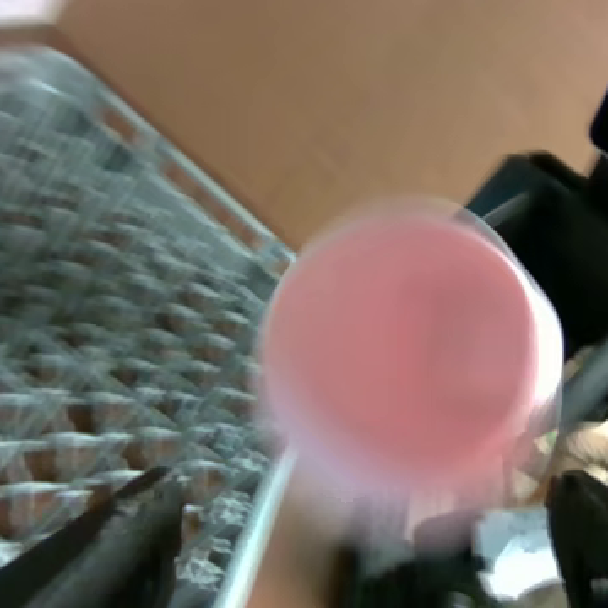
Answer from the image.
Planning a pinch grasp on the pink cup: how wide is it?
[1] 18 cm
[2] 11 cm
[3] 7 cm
3
